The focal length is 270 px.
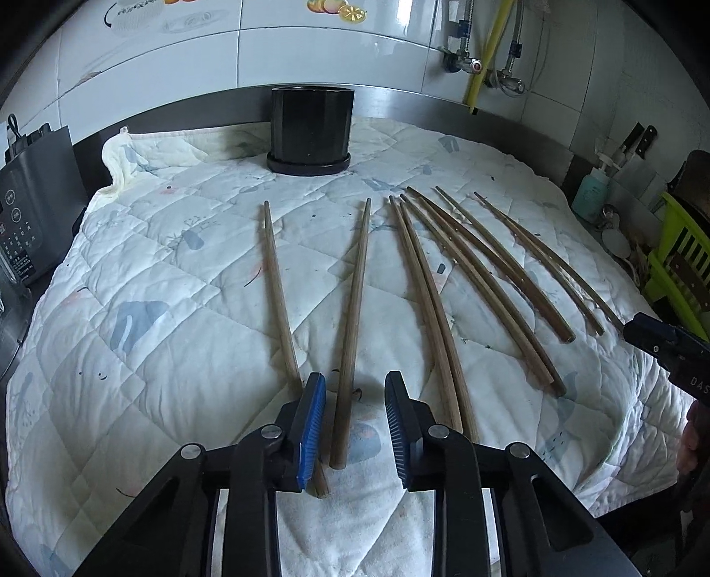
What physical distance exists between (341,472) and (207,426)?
0.067 m

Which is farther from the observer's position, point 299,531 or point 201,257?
point 201,257

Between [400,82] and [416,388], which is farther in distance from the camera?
[400,82]

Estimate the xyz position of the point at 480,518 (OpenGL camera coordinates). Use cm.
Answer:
(2.8, -4.6, -4.2)

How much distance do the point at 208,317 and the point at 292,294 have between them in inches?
2.20

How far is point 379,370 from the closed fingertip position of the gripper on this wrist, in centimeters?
1.7

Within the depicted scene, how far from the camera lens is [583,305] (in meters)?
0.192

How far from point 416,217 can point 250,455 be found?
24.8cm

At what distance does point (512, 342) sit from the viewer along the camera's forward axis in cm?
16.2

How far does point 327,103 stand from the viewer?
242mm

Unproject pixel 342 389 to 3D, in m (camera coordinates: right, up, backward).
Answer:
(-0.006, -0.040, -0.130)

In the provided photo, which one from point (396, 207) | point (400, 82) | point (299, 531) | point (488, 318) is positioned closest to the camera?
point (299, 531)

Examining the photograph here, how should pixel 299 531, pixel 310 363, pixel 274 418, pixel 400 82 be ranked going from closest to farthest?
pixel 299 531, pixel 274 418, pixel 310 363, pixel 400 82

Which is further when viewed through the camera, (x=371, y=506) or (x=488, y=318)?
(x=488, y=318)

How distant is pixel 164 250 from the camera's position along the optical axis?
18.8cm

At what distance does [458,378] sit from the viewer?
13.8cm

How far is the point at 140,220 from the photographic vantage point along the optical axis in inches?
8.58

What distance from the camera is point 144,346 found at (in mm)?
129

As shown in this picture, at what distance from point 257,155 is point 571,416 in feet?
1.549

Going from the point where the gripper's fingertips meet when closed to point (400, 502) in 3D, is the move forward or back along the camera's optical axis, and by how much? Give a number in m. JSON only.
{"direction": "back", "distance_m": 0.034}

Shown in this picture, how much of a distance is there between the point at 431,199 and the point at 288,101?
0.667ft

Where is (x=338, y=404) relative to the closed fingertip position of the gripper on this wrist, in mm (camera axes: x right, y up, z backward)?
(-8, -11, 5)

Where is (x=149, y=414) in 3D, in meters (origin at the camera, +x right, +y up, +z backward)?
(-0.108, -0.056, -0.105)

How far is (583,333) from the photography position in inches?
6.87

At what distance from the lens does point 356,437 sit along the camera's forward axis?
116mm

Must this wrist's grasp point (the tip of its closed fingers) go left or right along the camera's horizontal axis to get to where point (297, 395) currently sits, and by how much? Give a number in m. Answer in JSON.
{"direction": "left", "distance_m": 0.028}
